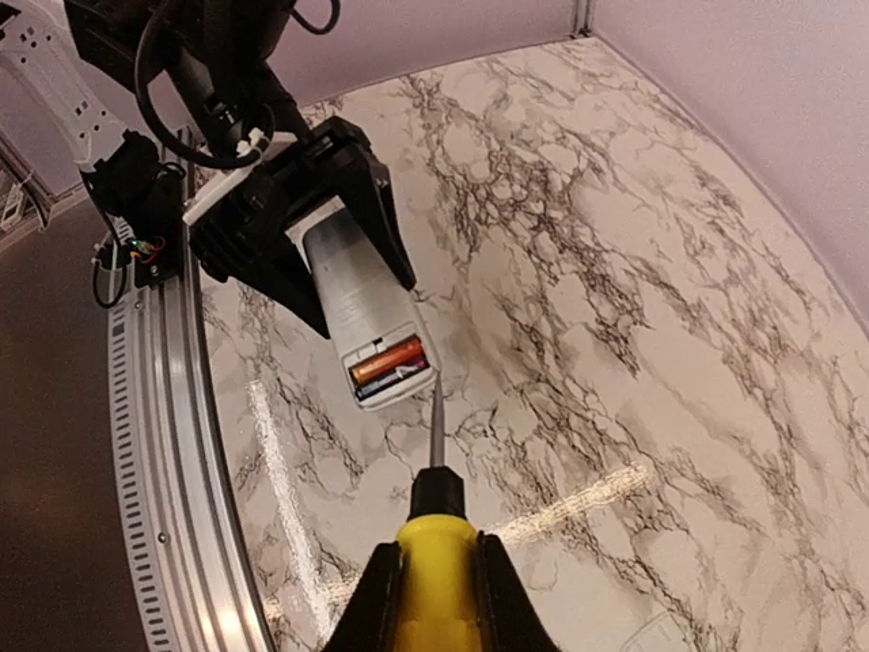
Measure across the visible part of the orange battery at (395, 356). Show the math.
Real size ≈ 4.3 cm
Edges: (353, 378), (422, 343)
Size in pixels = sqrt((422 - 353)^2 + (378 - 343)^2) = 77 px
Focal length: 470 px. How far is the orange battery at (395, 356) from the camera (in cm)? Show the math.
Distance = focal length * real size / size in pixels = 470 * 4.3 / 77 = 26.2 cm
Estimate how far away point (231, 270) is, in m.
0.171
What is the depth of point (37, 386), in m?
0.455
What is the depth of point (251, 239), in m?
0.166
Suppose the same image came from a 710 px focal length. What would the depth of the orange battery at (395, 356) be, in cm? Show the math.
Distance = focal length * real size / size in pixels = 710 * 4.3 / 77 = 39.6 cm
